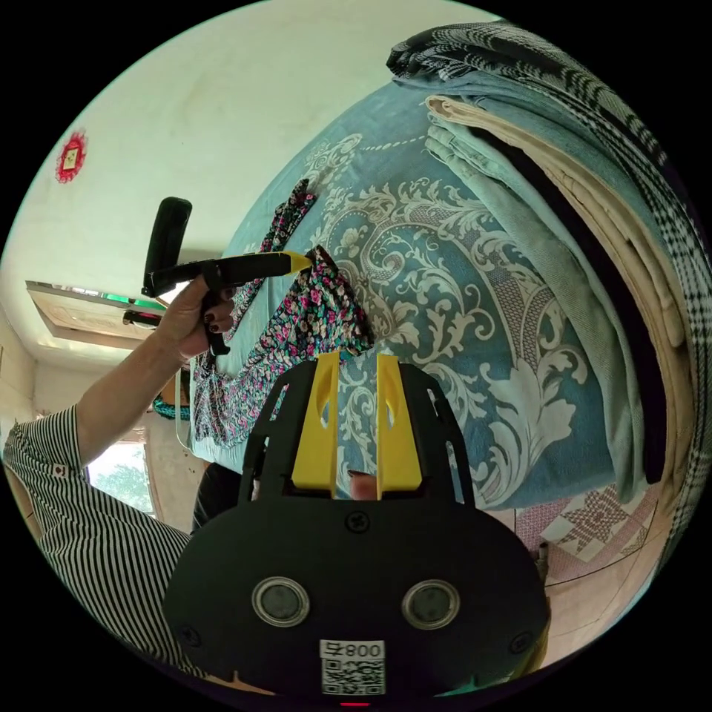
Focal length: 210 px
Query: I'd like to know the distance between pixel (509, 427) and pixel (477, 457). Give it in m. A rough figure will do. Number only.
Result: 0.04
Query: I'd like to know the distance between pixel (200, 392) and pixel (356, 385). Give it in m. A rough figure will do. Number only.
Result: 1.06
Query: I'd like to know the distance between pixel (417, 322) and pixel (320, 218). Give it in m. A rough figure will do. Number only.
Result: 0.36
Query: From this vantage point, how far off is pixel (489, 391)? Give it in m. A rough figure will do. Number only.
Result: 0.17
